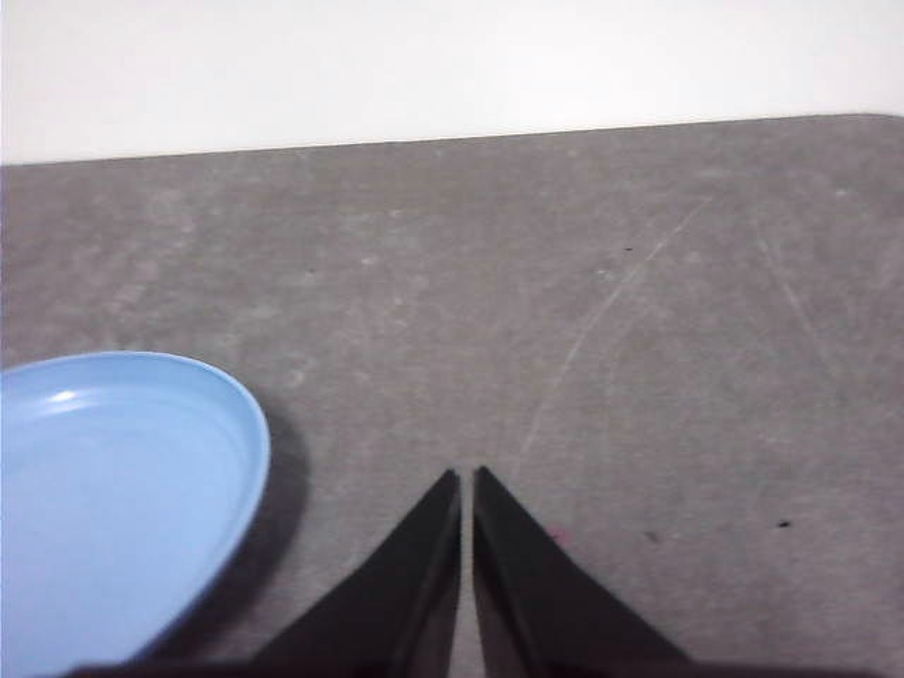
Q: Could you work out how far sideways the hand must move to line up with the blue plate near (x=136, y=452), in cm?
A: Left 15.2 cm
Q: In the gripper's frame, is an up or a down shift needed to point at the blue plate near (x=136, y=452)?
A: Down
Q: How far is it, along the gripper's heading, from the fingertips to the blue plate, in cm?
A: 15.3 cm
